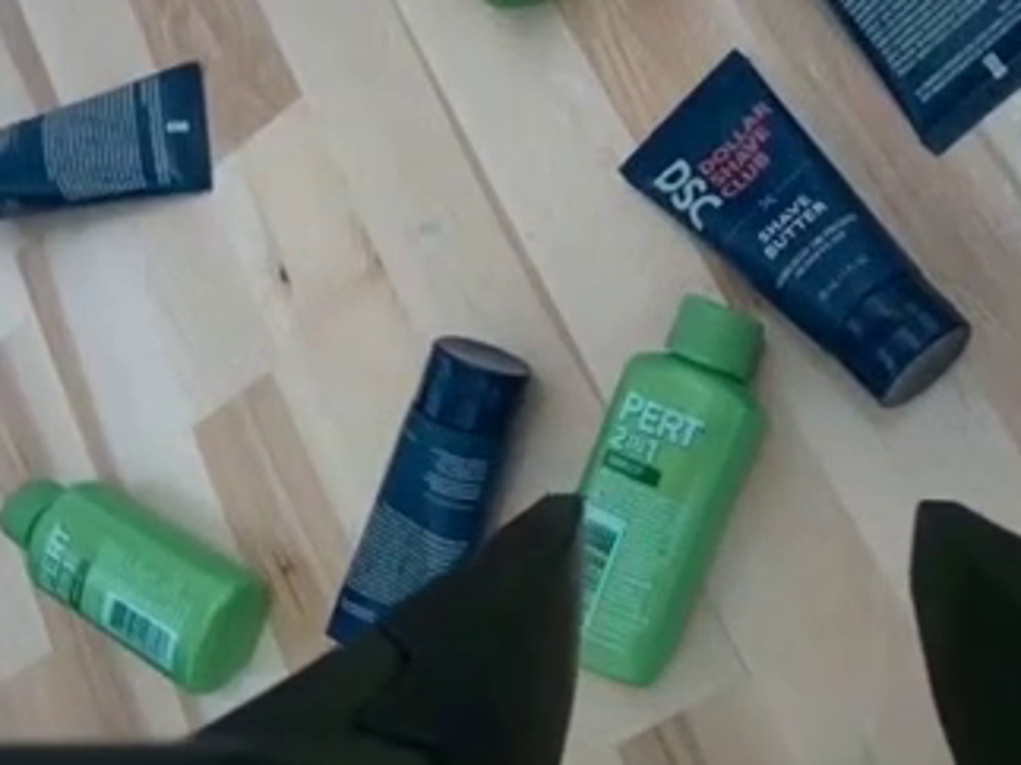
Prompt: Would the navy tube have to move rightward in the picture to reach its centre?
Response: No.

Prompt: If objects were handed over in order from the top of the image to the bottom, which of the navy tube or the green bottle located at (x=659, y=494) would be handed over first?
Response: The navy tube.

